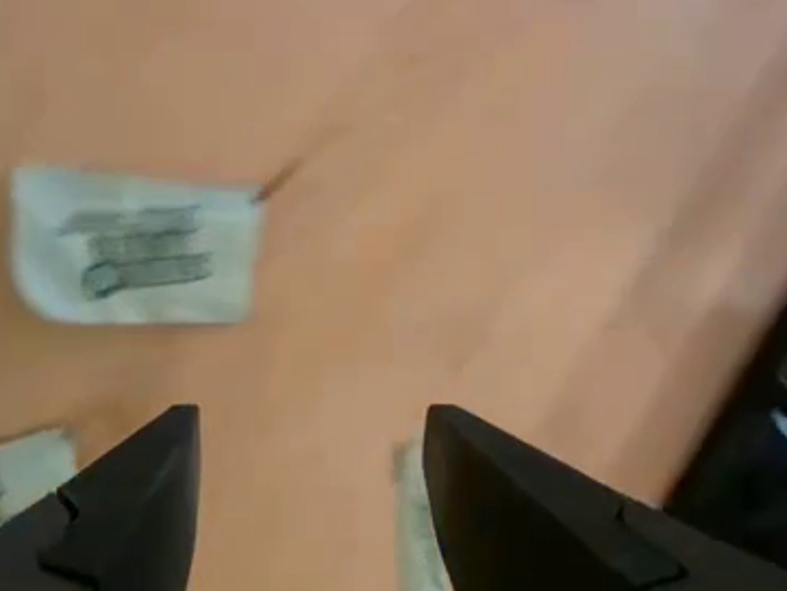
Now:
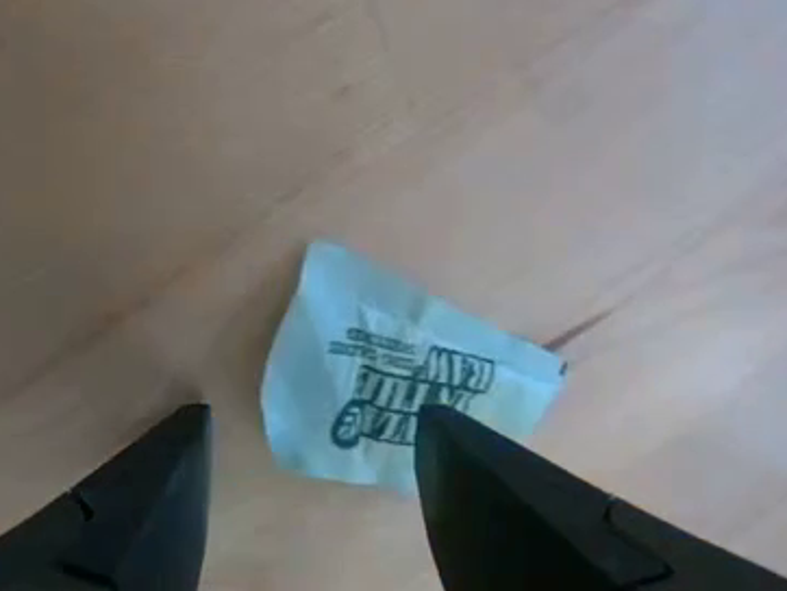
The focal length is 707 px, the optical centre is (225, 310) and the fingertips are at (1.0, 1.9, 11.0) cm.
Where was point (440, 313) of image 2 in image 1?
[139, 189]
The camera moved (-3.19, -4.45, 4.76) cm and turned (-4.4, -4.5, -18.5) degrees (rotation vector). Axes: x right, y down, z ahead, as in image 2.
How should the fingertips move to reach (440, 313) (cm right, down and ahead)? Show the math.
Match in image 1: (139, 189)
Lens distortion: small
Corrected for the turn = (139, 189) rotated by (4.4, 4.5, 18.5) degrees = (245, 121)
Disparity in x = 245 - 440 = -195 px
Pixels from centre = 245 - 225 = 20 px
Depth = (focal length * move right - pixels from centre * move ahead) / disparity = (707 * (-3.19) - 20 * 4.76) / (-195) = (-2255.33 - 95.2) / (-195) = -2350.53 / (-195) = 12.1 cm
Right of the camera = (x - centre x) * depth / focal length = (440 - 225) * 12.1 / 707 = 3.7 cm
Down from the camera = (y - centre y) * depth / focal length = (313 - 310) * 12.1 / 707 = 0.1 cm
From the fingertips = (right, down, depth) - fingertips = (3.7, 0.1, 12.1) - (1.0, 1.9, 11.0) = (2.7, -1.8, 1.1) cm
Between the fingers? no
